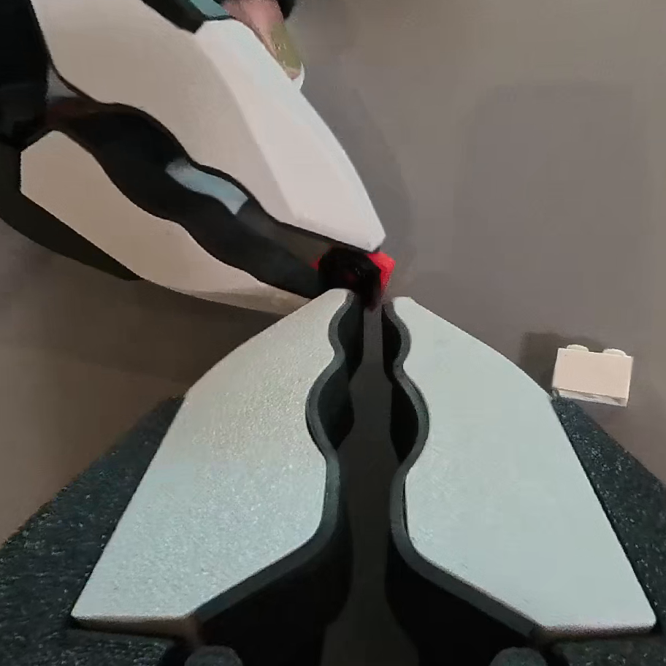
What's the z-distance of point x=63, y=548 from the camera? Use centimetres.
Roughly 7.2 cm
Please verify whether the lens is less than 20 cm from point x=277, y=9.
Yes
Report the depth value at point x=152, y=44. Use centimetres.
Roughly 12.3 cm
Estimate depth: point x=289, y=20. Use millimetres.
Roughly 222 mm
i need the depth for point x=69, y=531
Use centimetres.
Roughly 7.4 cm
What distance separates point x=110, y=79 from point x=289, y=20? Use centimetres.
Roughly 11.3 cm
